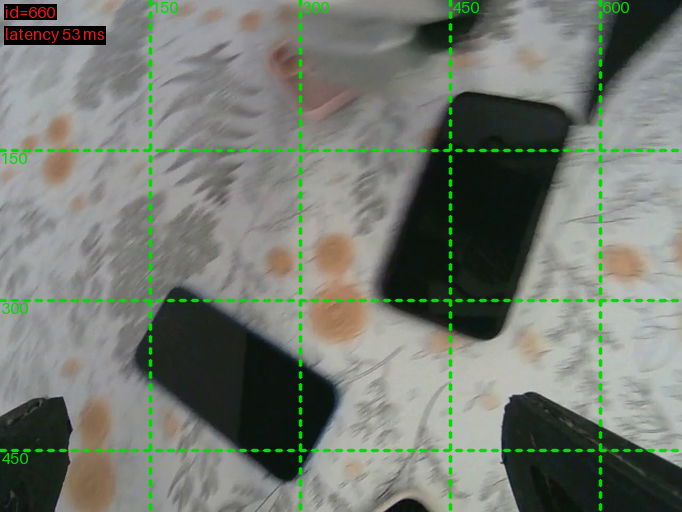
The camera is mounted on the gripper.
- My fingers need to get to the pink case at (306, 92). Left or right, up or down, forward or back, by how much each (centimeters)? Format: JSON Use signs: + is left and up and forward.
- {"left_cm": -1.8, "up_cm": 3.4, "forward_cm": 30.4}
